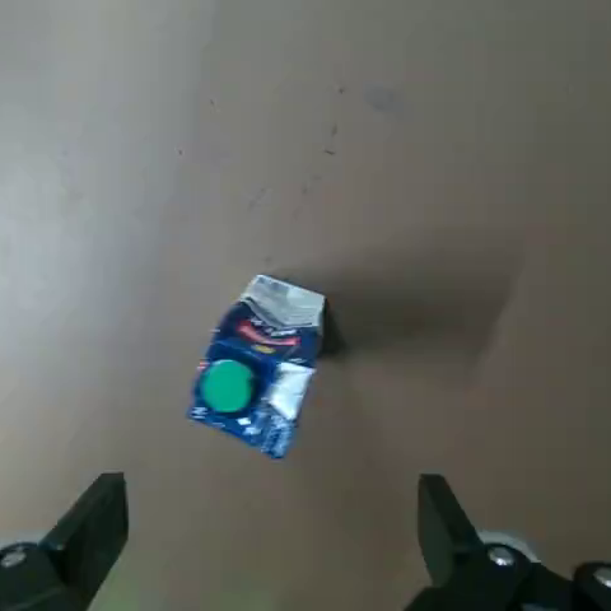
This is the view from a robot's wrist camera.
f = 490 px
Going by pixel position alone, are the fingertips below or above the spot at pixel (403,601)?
above

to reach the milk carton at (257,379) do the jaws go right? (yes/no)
no

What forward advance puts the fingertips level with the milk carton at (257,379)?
162 mm

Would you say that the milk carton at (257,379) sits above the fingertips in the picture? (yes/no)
yes

